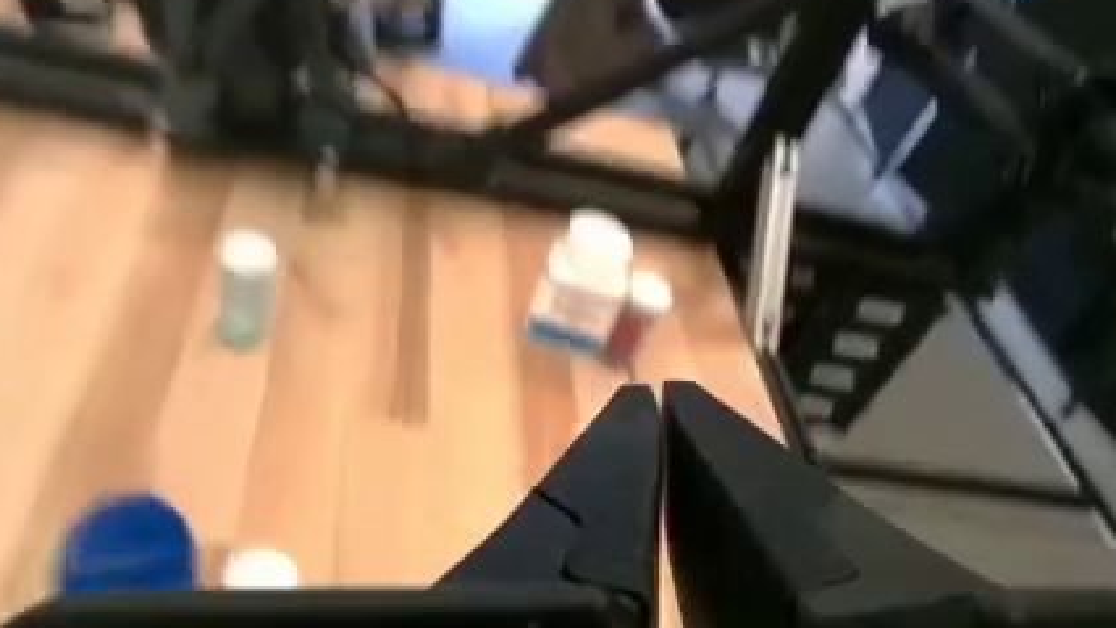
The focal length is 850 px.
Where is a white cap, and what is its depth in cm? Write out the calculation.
Pixel: (258, 566)
Opposite edges: (224, 568), (298, 568)
Apparent size = 298 - 224 = 74 px
Real size: about 2.6 cm
Depth = focal length * real size / apparent size = 850 * 2.6 / 74 = 29.9 cm
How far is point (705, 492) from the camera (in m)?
0.081
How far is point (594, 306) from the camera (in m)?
0.512
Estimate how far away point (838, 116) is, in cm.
333.9
